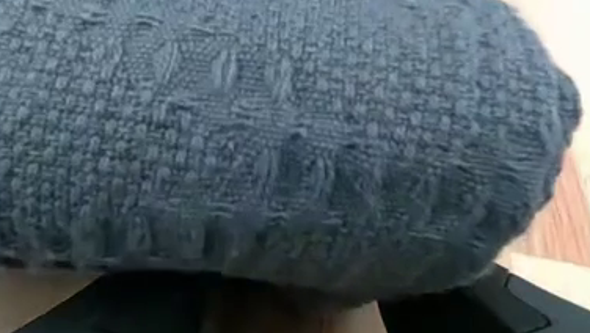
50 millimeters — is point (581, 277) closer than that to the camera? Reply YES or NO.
NO
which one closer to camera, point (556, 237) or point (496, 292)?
point (496, 292)
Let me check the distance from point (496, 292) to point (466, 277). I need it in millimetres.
8 millimeters
